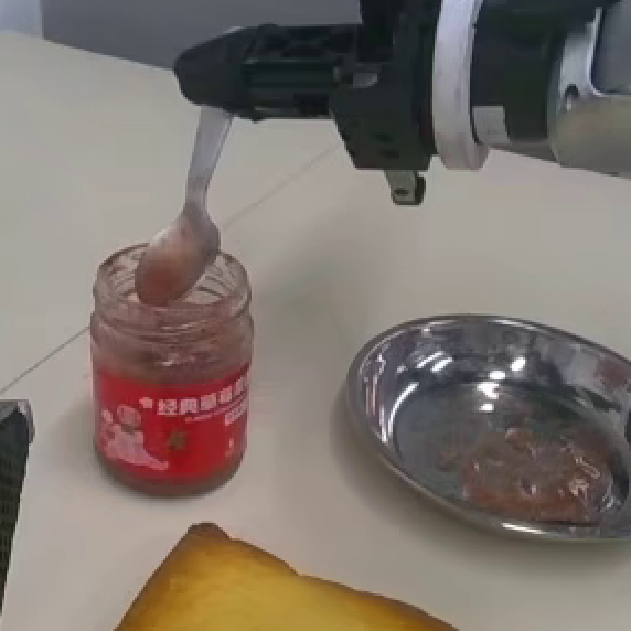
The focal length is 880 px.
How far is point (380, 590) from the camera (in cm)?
29.6
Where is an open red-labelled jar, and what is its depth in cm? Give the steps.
Position in the image: (170, 367)
Endpoints: (93, 369), (248, 369)
Span in pixels = 248 − 93 = 155 px
Actual span ≈ 5.3 cm
Distance = focal length × actual span ÷ span in pixels = 880 × 5.3 ÷ 155 = 30.1 cm
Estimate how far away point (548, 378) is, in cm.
38.6
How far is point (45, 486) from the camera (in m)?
0.325
